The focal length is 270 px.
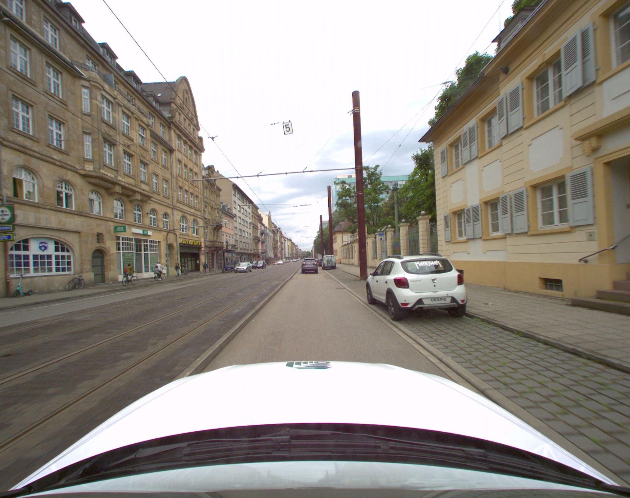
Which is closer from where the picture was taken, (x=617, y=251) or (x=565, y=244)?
(x=617, y=251)

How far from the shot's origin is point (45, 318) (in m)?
7.33

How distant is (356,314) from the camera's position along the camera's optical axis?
759 cm

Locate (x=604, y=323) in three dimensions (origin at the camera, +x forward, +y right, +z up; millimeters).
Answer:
(4956, 5103, -1316)

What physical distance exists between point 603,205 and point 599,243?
845 millimetres

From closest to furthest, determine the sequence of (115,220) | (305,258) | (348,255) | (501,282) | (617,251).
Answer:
(617,251) → (501,282) → (115,220) → (305,258) → (348,255)

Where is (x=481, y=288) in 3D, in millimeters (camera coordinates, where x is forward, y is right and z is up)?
(9889, 5932, -1422)

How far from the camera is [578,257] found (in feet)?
22.9

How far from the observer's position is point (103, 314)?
773cm

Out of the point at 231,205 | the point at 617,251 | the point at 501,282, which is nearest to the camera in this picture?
the point at 617,251

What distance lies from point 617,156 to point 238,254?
6078 centimetres

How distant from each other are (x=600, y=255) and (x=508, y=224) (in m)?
2.89

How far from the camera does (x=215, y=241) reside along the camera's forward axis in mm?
44122

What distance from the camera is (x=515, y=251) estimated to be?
29.7 ft

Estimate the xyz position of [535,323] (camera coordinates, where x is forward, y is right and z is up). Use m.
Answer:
(5.36, 4.24, -1.42)

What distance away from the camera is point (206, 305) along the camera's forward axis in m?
8.49

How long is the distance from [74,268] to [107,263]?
2.90 metres

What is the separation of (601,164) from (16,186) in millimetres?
26172

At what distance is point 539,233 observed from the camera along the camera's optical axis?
8.04m

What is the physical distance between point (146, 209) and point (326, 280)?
67.2ft

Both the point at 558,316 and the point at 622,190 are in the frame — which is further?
the point at 622,190

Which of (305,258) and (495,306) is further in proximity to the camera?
(305,258)

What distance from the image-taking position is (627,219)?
6.58 meters
